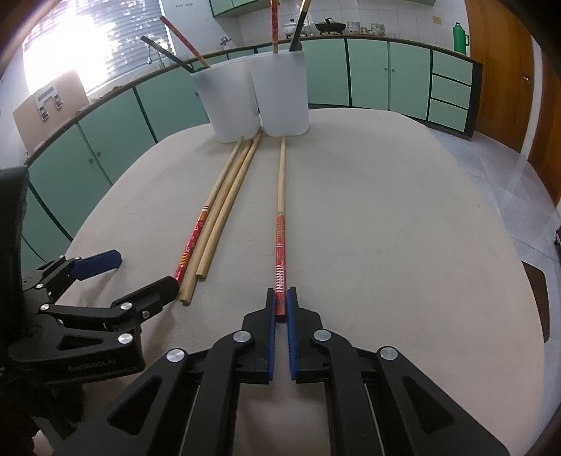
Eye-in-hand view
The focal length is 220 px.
Query: Tell me the distance from the camera to point (136,264).
Result: Approximately 16.5 cm
Query: What distance separates point (223,208) from the camera?
Result: Approximately 18.4 cm
Query: I'd like the distance from the camera to point (415,101).
Result: Approximately 128.4 cm
Query: How much extra distance from the camera does point (366,342) have compared with point (338,365)?
Result: Approximately 3.8 cm
Query: Distance between point (415,101) and point (136,264) please
Result: Approximately 208.2 cm
Query: Taking 10 cm as the threshold, is point (373,354) beyond it from the camera? (Y/N)
Result: N
